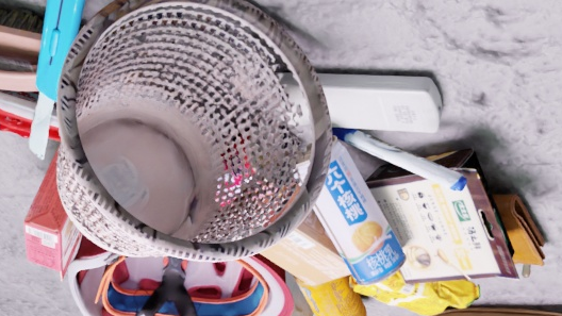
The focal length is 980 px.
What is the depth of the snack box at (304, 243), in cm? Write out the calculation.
Endpoints: (302, 220), (347, 276)
True span ~ 7.1 cm
Span in pixels = sqrt((347 - 302)**2 + (276 - 220)**2) = 72 px
Depth = focal length * true span / span in pixels = 980 * 7.1 / 72 = 96.6 cm
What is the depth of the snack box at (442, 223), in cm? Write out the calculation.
Endpoints: (429, 156), (475, 278)
True span ~ 12.0 cm
Span in pixels = sqrt((475 - 429)**2 + (278 - 156)**2) = 130 px
Depth = focal length * true span / span in pixels = 980 * 12.0 / 130 = 90.5 cm
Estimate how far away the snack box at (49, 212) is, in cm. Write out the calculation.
Endpoints: (57, 150), (62, 275)
True span ~ 14.1 cm
Span in pixels = sqrt((62 - 57)**2 + (275 - 150)**2) = 125 px
Depth = focal length * true span / span in pixels = 980 * 14.1 / 125 = 110.5 cm
